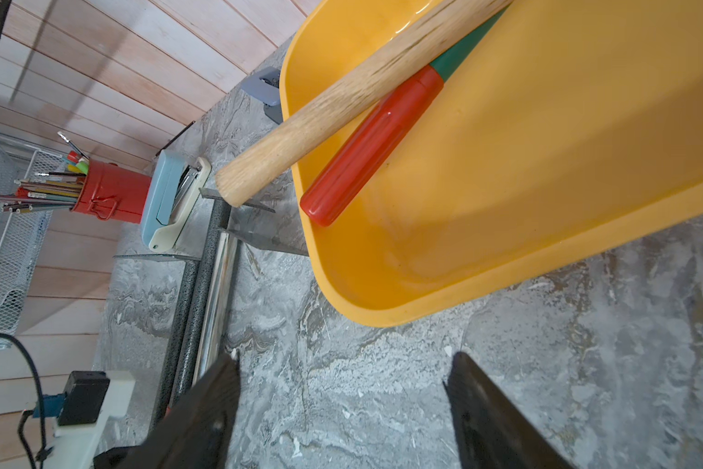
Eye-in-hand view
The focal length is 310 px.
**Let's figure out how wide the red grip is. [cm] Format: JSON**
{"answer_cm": 2.5}

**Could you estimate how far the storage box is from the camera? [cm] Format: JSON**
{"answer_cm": 17.0}

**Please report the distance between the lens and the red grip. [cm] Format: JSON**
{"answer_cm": 18.7}

